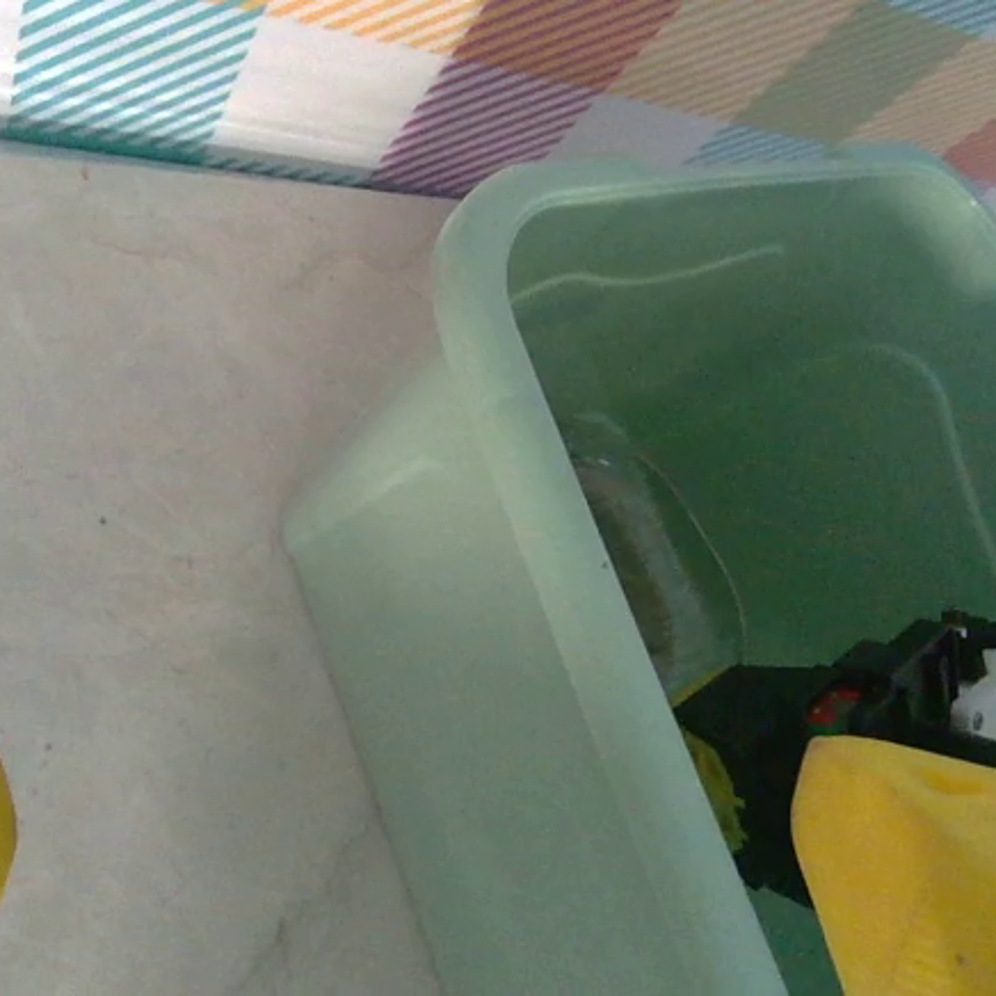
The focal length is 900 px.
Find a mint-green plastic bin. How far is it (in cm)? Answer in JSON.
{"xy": [821, 339], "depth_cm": 37.0}
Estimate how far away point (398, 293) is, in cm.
43.7
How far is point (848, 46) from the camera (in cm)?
43.9
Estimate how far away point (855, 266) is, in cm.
34.6
